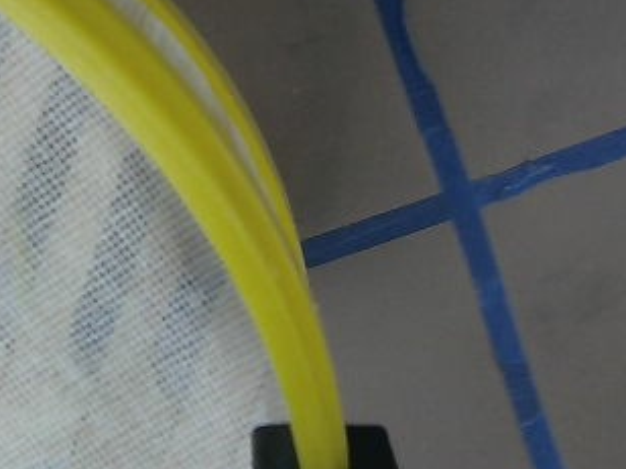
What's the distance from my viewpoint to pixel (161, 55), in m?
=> 0.117
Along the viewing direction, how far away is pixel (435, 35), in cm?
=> 30.9
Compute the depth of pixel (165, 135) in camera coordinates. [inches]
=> 4.5
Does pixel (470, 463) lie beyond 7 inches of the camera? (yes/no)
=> Yes
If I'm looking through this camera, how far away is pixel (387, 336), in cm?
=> 33.5
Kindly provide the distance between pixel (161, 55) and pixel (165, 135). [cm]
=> 1.1
